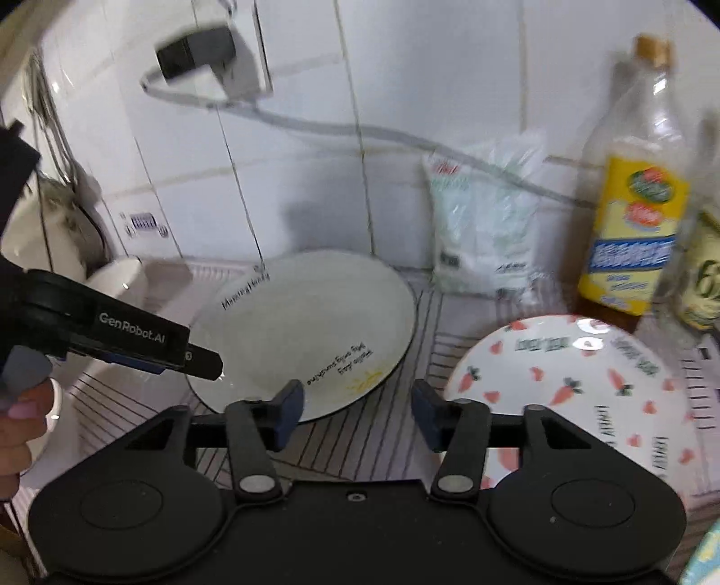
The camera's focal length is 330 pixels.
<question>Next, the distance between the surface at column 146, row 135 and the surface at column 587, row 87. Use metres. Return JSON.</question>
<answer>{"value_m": 0.464}</answer>
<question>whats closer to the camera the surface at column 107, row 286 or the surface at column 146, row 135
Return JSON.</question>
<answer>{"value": "surface at column 146, row 135"}</answer>
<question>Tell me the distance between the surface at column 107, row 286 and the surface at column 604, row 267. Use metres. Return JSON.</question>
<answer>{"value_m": 0.549}</answer>
